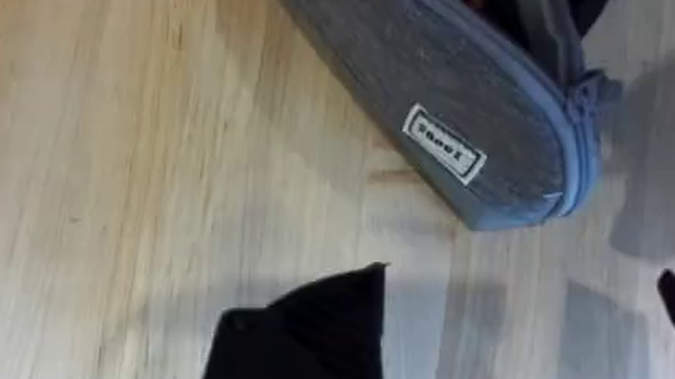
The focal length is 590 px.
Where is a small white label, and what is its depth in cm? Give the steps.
Pixel: (452, 152)
Opposite edges: (410, 114), (476, 171)
Size in the image = √((476 - 410)² + (171 - 114)²) = 87 px
Physical size ≈ 3.7 cm
Distance from the camera = focal length × physical size / size in the image = 590 × 3.7 / 87 = 25.1 cm
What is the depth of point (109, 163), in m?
0.280
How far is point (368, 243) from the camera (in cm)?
28.3
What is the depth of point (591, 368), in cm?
28.2
